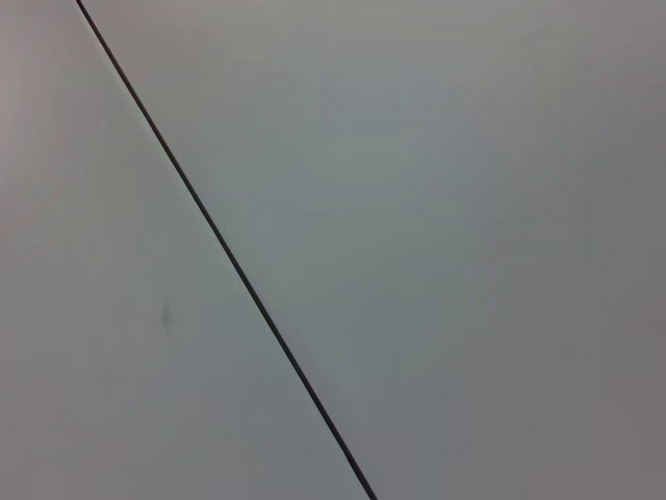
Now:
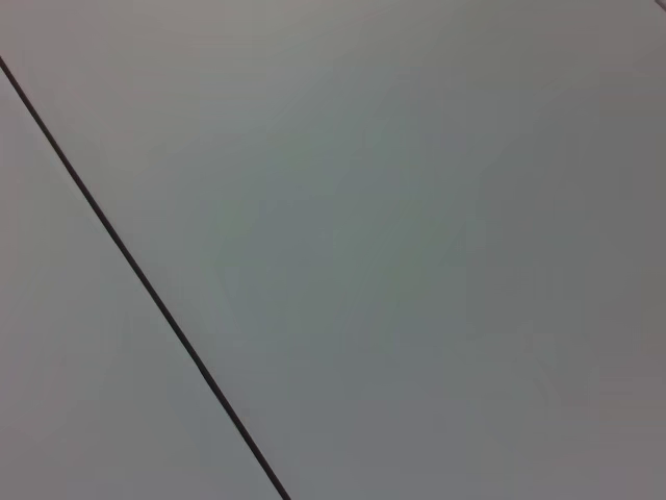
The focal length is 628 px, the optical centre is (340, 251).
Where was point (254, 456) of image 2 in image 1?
out of view
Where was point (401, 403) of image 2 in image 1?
out of view
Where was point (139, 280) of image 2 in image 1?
[296, 372]
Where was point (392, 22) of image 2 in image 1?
[534, 126]
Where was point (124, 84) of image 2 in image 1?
[284, 190]
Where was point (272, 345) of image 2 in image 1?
[419, 443]
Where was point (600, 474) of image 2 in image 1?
out of view
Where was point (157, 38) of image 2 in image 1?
[314, 147]
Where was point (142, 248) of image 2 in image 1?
[298, 342]
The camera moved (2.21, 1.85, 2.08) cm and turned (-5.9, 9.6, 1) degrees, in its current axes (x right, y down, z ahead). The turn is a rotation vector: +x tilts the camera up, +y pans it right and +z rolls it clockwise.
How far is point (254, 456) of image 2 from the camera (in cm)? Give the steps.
In image 1: out of view, so can't triangulate
Depth ≈ 31.7 cm
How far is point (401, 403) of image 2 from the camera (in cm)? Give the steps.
In image 1: out of view, so can't triangulate
Depth ≈ 32.9 cm
